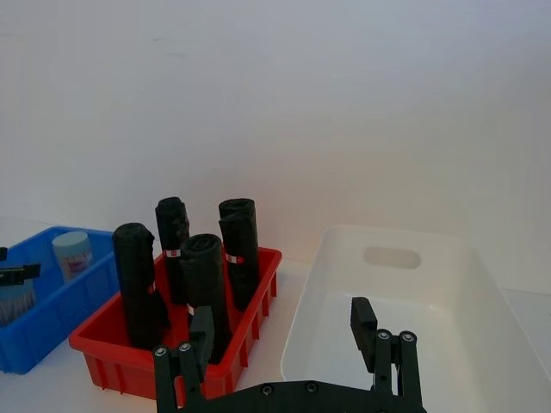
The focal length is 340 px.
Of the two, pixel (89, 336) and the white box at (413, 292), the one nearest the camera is pixel (89, 336).
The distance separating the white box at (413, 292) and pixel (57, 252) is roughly 0.53 m.
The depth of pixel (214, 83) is 0.54 m.
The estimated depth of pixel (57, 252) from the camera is 0.51 m.
